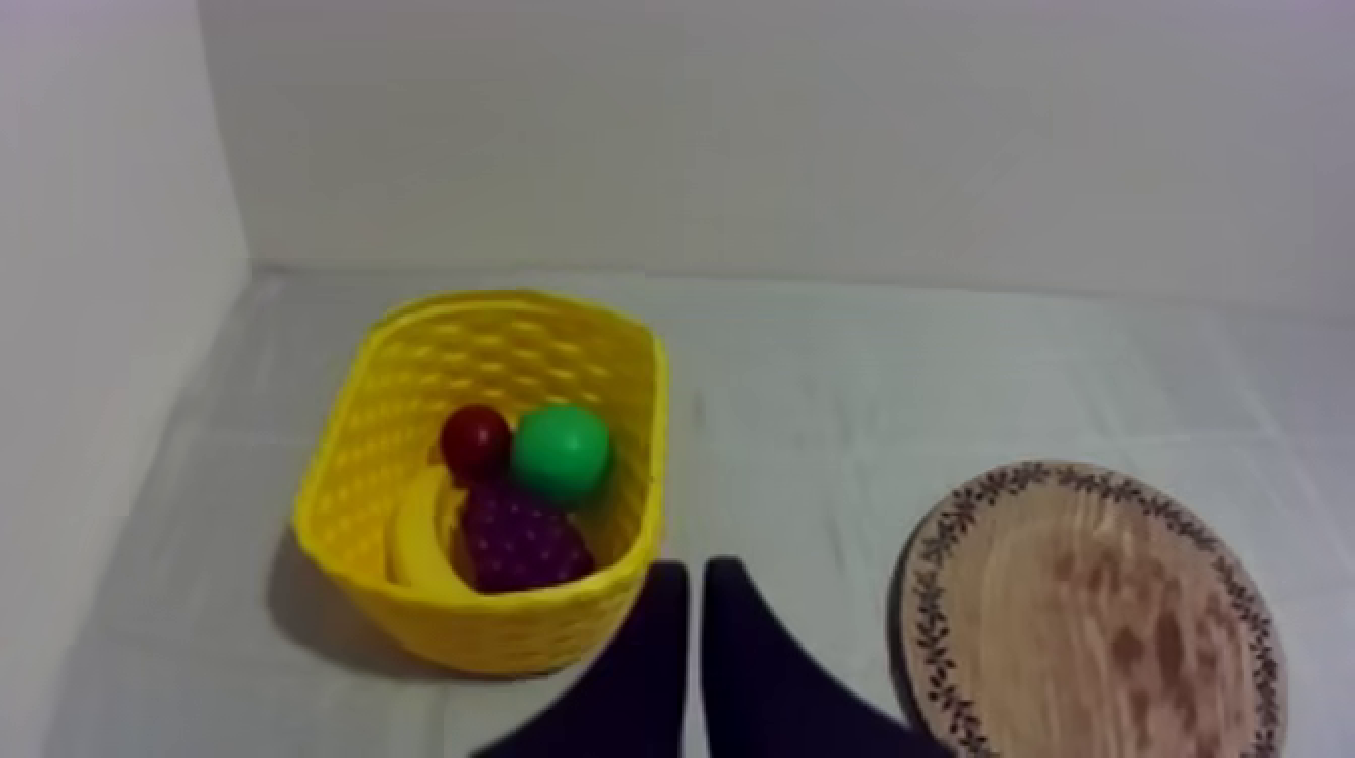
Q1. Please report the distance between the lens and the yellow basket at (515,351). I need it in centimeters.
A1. 51 centimeters.

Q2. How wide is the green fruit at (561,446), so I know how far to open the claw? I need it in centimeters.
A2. 6 centimeters.

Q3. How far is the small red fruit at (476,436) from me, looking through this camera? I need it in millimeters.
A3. 480 millimeters.

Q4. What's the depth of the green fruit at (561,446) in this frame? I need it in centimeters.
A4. 47 centimeters.

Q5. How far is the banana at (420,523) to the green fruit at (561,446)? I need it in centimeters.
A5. 10 centimeters.

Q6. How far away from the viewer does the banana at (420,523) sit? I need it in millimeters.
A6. 447 millimeters.

